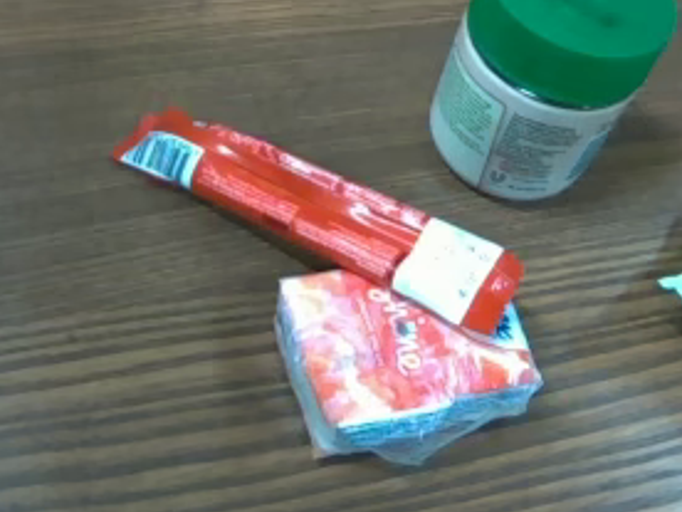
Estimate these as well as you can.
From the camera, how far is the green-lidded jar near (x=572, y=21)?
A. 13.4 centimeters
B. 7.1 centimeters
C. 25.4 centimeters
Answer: C
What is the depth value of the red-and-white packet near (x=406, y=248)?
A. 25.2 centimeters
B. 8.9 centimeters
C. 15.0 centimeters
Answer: A
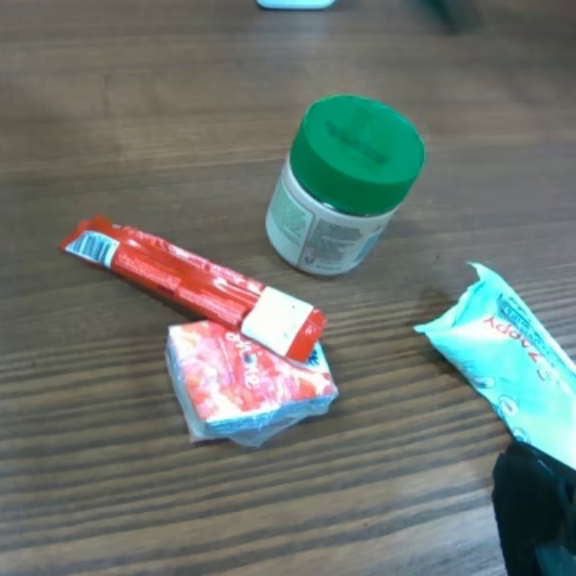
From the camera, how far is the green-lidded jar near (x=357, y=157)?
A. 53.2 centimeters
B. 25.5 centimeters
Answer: B
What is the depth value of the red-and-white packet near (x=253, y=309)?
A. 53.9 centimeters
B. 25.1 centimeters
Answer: B
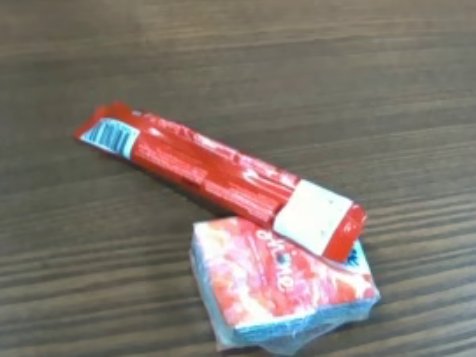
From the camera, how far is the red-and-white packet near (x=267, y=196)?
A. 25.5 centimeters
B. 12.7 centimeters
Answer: A
